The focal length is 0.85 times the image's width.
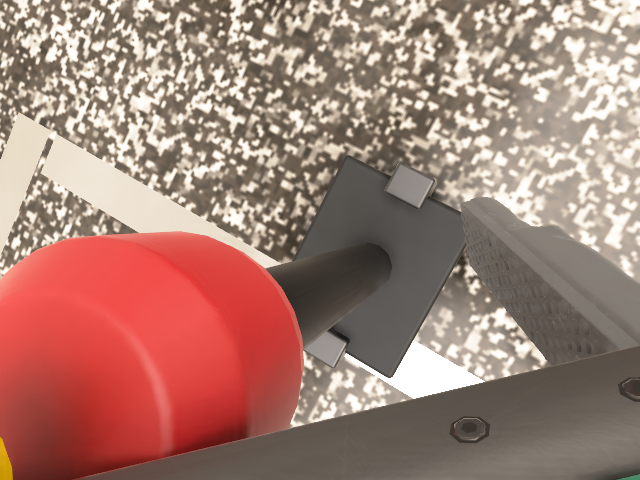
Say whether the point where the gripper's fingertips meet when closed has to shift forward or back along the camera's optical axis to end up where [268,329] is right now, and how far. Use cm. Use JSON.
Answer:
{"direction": "back", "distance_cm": 8.7}

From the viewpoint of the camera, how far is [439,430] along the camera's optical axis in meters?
0.07

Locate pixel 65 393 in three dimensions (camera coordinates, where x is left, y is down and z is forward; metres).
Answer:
(0.038, 0.023, 0.081)

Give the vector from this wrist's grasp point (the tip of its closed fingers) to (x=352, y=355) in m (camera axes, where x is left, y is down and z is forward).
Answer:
(-0.025, 0.059, 0.152)

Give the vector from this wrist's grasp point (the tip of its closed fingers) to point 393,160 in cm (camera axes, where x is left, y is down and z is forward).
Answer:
(-5.3, -6.4, 17.0)

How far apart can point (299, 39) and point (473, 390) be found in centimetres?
33.7

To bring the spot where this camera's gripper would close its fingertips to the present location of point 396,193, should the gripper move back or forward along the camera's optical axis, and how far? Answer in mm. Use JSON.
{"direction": "forward", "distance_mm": 132}

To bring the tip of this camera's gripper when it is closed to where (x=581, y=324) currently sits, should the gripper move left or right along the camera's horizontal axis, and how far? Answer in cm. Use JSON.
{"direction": "right", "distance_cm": 5.4}

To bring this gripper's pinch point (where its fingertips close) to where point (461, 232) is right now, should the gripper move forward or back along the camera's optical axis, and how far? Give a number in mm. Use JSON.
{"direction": "forward", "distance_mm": 131}

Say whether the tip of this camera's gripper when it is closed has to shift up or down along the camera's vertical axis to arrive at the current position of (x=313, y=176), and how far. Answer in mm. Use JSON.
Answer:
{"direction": "up", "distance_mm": 55}

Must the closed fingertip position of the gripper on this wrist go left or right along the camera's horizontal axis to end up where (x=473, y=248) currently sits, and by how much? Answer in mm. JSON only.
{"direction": "right", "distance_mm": 54}

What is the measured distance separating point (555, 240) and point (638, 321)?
0.137 ft

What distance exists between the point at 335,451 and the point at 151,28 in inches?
15.63

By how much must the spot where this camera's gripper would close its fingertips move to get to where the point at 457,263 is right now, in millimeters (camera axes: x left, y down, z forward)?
(-93, 3, 162)

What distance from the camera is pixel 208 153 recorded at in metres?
0.39

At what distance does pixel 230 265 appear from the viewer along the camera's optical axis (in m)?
0.10

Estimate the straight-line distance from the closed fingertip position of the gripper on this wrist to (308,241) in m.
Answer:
0.16

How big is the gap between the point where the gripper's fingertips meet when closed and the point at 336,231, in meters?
0.15

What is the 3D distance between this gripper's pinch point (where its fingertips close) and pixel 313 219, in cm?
15.8

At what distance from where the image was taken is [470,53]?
0.34 metres
